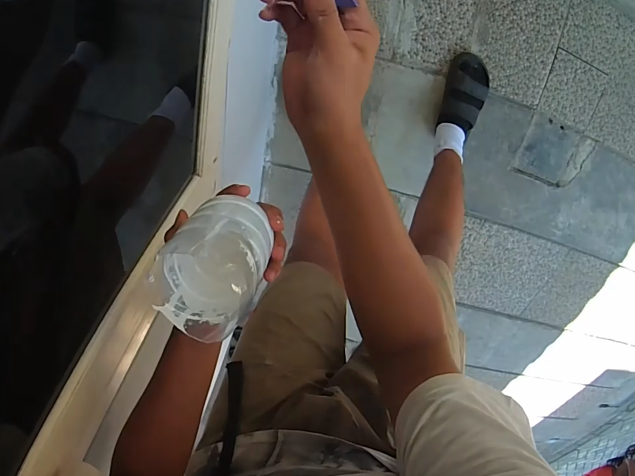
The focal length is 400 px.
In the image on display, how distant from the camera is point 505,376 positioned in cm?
182.0

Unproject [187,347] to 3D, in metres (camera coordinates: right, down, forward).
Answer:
(-0.140, 0.121, 0.409)

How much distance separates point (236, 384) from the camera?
1.716 ft

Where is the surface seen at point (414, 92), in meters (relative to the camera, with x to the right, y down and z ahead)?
(0.276, -0.385, 1.009)

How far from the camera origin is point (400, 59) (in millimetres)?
956

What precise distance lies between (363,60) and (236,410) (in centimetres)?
44.0

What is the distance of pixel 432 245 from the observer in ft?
2.439

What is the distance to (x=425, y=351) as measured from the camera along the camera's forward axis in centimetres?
36.9

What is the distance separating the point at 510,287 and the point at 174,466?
4.550ft

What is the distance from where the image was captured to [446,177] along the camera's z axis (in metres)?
0.877

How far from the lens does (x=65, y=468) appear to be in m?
0.298

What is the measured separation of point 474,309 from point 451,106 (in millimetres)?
868

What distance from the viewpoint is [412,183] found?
1.210m

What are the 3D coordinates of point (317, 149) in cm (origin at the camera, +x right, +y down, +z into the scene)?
(0.1, -7.1, 32.0)

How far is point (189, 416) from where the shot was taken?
41.3 cm
